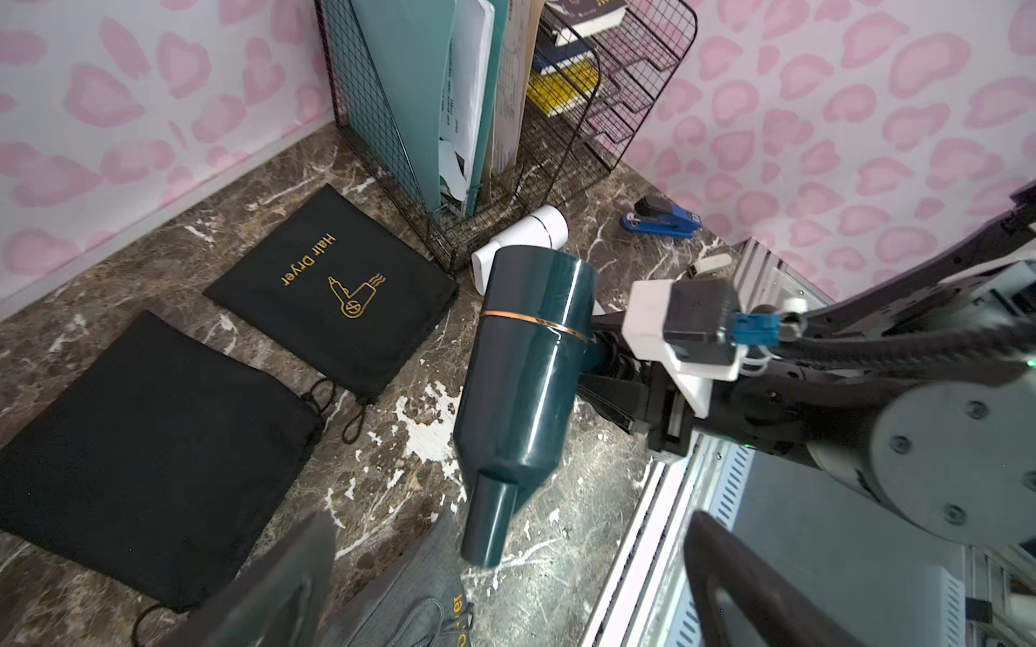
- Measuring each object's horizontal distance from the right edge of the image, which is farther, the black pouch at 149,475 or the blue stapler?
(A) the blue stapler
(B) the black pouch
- (B) the black pouch
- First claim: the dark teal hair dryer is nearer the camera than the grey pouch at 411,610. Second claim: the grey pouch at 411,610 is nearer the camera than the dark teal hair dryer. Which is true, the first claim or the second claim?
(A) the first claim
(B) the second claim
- (A) the first claim
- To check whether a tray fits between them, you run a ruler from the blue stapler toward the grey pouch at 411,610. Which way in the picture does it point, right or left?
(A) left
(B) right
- (A) left
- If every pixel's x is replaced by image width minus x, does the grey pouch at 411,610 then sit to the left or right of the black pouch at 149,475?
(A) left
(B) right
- (A) left
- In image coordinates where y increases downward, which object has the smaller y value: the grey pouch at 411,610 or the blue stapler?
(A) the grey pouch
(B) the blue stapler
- (B) the blue stapler
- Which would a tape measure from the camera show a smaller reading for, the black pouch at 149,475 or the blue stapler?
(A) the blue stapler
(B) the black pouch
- (B) the black pouch
